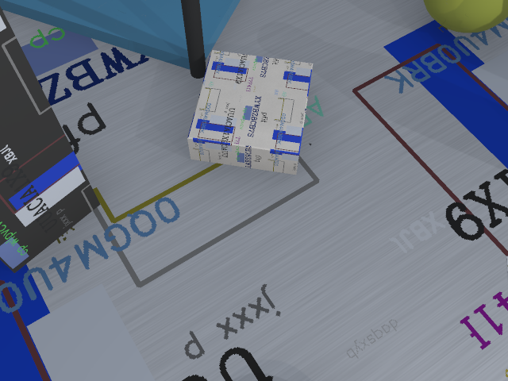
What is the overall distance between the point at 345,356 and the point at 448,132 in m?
0.189

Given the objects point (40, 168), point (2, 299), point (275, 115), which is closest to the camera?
point (40, 168)

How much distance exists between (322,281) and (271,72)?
0.512 feet

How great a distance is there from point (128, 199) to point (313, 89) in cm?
16.6

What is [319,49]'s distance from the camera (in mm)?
452

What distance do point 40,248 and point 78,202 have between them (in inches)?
1.54

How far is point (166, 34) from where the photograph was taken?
0.441 metres

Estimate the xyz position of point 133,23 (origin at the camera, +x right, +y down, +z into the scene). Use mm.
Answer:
(-98, -136, 446)

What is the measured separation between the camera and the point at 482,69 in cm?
44.4

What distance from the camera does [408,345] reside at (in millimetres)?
336

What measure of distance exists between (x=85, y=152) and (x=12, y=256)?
0.095 meters

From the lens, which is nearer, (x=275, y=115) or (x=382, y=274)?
(x=382, y=274)

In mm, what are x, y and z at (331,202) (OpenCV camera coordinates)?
(54, 9, 383)

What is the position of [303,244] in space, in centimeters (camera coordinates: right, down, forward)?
(3.3, 3.6, 36.8)

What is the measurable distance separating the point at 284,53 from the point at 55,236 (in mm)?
228

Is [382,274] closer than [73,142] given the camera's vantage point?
Yes

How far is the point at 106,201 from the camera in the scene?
1.253 ft

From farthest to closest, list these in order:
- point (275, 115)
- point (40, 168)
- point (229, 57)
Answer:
point (229, 57)
point (275, 115)
point (40, 168)

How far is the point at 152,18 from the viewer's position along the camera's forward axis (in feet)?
1.474

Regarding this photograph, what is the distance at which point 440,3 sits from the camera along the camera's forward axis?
42.7 centimetres

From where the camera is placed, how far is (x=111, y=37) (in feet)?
1.457

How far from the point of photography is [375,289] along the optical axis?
0.353 metres
